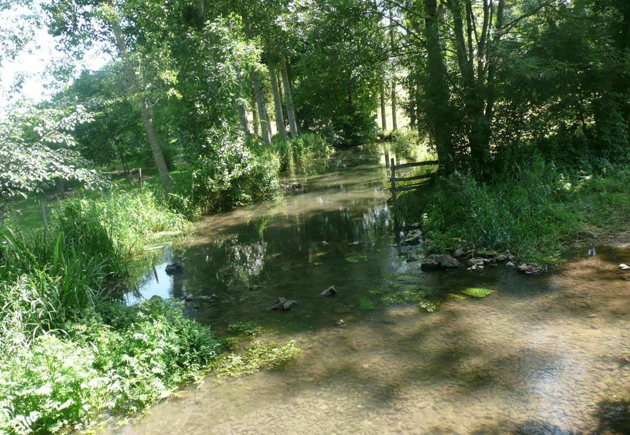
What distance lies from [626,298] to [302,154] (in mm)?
23582

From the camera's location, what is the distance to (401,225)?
1170 centimetres

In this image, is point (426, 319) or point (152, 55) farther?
point (152, 55)

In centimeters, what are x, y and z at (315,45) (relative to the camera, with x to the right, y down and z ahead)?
(1, -596, 1493)

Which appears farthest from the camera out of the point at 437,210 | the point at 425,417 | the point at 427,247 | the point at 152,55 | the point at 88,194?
the point at 88,194

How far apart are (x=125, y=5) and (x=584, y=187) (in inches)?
578

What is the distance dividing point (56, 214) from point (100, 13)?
23.2 ft

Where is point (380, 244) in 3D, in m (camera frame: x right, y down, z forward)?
(1.54, 0.65, 10.20)

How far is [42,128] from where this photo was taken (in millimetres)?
7551

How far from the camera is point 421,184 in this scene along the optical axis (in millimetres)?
14320

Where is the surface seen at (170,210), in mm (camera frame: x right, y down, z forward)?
(-4826, -238, 14352)

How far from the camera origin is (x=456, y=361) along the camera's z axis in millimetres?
5004

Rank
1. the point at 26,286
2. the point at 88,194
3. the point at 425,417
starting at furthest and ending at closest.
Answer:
the point at 88,194 → the point at 26,286 → the point at 425,417

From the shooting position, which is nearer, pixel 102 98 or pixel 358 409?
pixel 358 409

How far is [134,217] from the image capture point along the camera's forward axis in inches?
498

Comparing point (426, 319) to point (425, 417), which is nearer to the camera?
point (425, 417)

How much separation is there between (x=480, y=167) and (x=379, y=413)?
9851mm

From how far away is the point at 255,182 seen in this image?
1777cm

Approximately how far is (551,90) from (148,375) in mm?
12565

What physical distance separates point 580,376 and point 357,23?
12446 millimetres

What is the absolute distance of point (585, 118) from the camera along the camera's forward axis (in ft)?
43.0

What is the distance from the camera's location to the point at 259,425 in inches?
168

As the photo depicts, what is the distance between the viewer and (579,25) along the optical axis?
11836 millimetres
